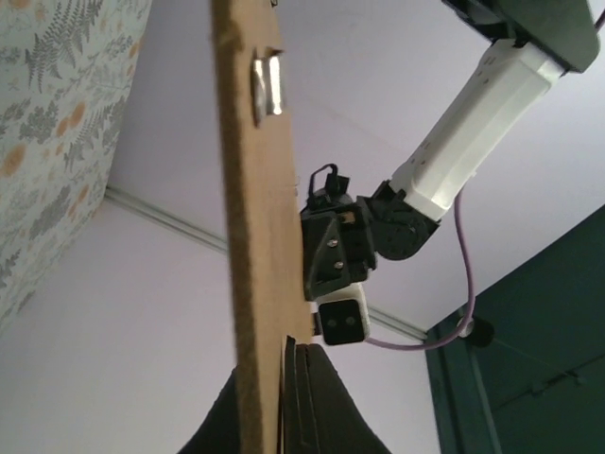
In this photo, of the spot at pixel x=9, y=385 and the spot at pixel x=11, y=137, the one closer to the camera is the spot at pixel x=11, y=137.
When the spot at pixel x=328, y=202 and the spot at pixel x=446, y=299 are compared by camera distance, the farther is the spot at pixel x=446, y=299.
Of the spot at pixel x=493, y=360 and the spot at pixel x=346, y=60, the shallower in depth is the spot at pixel x=346, y=60.
